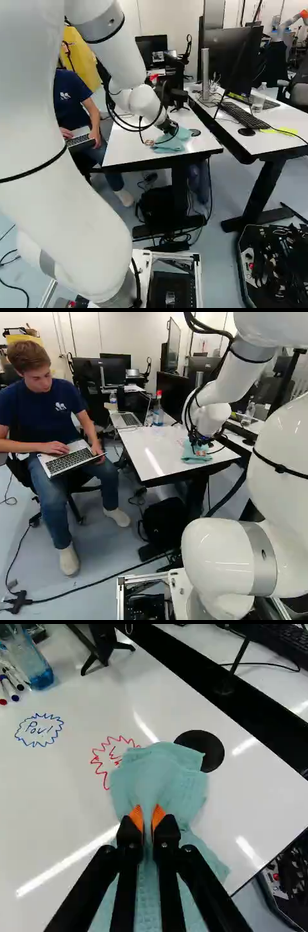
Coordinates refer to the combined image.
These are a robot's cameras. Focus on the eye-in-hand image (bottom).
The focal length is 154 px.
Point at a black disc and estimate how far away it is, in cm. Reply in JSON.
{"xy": [207, 746], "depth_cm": 27.0}
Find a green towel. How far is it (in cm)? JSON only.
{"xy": [158, 775], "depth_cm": 21.5}
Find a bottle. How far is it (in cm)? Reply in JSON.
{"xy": [31, 662], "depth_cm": 32.6}
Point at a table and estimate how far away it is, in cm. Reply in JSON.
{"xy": [5, 842], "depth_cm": 24.2}
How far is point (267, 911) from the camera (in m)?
0.74
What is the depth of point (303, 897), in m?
0.64
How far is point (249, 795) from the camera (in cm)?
23.3
